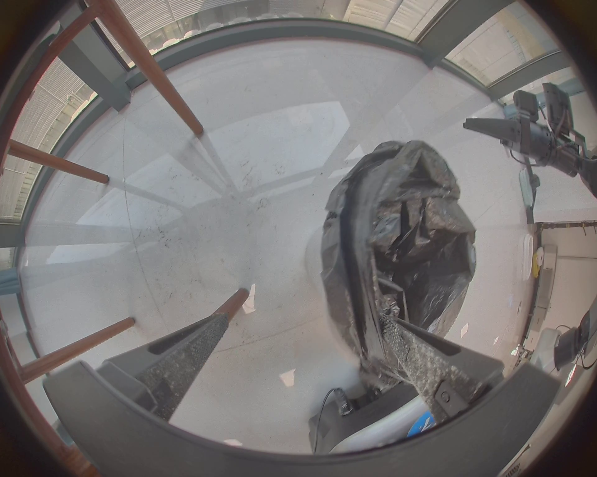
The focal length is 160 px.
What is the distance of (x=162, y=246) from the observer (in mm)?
305

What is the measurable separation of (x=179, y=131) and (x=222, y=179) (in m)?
0.19

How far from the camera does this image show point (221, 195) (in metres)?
0.32

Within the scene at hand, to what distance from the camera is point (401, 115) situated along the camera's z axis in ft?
1.23

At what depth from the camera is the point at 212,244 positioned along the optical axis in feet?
1.06

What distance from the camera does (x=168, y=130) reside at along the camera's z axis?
0.933ft

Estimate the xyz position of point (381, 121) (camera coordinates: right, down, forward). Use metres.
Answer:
(0.239, -0.338, 0.366)

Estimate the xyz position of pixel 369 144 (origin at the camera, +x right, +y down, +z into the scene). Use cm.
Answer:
(18.9, -25.0, 36.5)

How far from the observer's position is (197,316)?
1.063ft

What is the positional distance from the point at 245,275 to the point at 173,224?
204 millimetres

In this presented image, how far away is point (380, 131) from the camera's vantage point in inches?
14.44

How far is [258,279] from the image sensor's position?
0.34 metres

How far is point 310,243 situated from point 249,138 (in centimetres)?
27.8

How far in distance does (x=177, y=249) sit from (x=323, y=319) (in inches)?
15.19

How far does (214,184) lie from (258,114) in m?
0.20

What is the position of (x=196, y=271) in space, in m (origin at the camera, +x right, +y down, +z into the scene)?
(-0.228, 0.074, 0.321)

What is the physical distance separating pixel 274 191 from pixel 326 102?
0.946 feet

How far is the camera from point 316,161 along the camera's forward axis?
34.6cm
